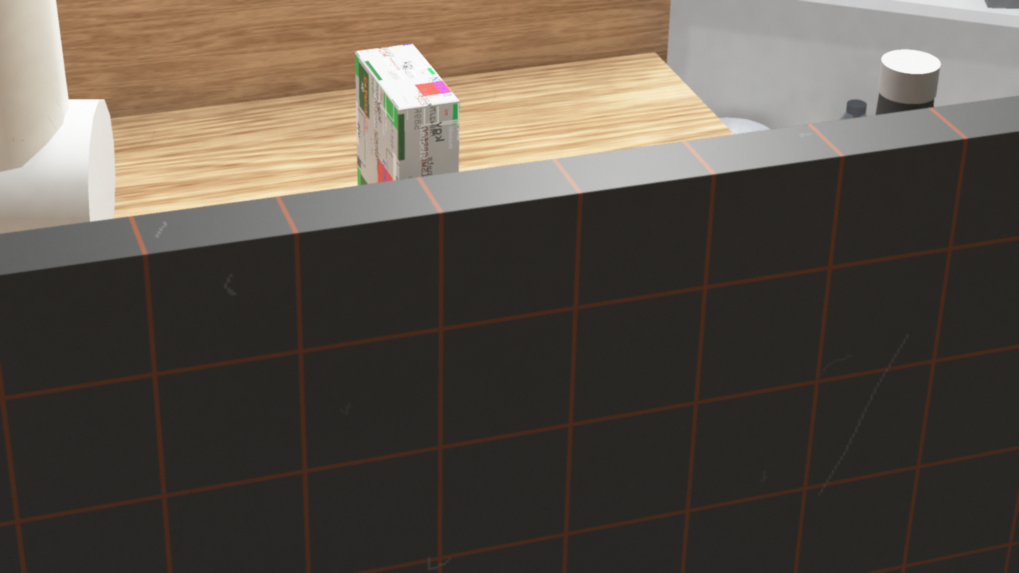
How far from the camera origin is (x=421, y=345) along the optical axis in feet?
1.749

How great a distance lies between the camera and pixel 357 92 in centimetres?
139.1

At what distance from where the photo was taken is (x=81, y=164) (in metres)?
1.175

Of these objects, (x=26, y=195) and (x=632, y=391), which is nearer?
(x=632, y=391)

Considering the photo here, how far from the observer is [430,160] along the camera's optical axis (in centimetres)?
133.2

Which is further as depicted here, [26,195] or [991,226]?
[26,195]

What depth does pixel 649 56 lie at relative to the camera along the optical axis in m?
1.808

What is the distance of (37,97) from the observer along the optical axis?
115.6cm

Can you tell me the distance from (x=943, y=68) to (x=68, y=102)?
7.052ft

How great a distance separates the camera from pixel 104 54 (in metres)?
1.652

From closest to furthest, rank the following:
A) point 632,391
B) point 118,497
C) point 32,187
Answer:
1. point 118,497
2. point 632,391
3. point 32,187

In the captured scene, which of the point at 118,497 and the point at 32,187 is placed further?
the point at 32,187

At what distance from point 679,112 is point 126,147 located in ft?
1.473

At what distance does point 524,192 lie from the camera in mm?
525

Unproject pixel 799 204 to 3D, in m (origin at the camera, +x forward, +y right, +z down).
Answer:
(0.550, 0.077, -0.022)

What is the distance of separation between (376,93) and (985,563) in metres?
0.772

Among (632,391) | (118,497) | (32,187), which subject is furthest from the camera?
(32,187)

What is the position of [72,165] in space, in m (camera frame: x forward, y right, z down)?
(1.175, -0.247, -0.069)

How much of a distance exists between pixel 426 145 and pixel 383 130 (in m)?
0.037

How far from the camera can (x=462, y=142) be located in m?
1.656

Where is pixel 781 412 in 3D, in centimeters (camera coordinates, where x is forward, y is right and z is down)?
(58.4, 7.6, 3.5)

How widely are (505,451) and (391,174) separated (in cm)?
79.9

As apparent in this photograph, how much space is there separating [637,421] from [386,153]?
2.619 ft
